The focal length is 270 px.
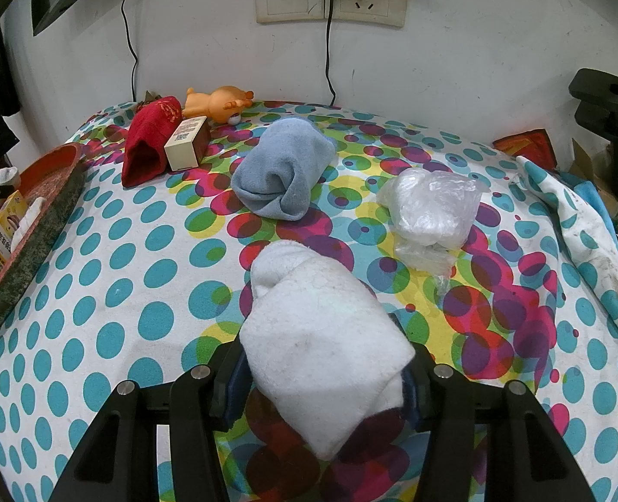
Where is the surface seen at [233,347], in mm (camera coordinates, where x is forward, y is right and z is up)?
(89, -27, -35)

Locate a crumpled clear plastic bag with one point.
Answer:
(434, 215)

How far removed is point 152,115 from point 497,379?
0.327 metres

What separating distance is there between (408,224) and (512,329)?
8.7 centimetres

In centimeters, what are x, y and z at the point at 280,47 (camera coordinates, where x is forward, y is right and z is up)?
(25.2, -3.7, 24.6)

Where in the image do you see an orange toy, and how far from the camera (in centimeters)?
(218, 105), 24.8 centimeters

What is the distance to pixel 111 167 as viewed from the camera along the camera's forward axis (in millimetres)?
247

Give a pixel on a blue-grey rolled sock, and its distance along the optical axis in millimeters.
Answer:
(283, 172), 148 millimeters

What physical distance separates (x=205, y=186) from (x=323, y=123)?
0.483 feet

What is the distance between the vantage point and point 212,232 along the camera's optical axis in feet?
0.561

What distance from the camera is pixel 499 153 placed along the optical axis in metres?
0.238

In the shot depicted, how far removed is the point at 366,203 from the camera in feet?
0.600

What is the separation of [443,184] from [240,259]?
0.125m

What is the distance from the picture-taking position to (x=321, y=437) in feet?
0.212

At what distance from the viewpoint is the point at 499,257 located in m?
0.148

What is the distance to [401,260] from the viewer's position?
147 mm

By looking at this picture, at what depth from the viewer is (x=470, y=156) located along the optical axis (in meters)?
0.229

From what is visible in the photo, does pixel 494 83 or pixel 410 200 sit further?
pixel 494 83

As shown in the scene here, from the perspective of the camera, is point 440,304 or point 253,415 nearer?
point 253,415

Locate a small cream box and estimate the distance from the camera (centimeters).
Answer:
(186, 144), 20.2 centimeters

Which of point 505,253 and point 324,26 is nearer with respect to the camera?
point 505,253

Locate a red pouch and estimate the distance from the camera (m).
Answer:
(149, 146), 0.202 m

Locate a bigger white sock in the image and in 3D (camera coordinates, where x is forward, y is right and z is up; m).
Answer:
(322,345), at (0.075, 0.004, -0.028)
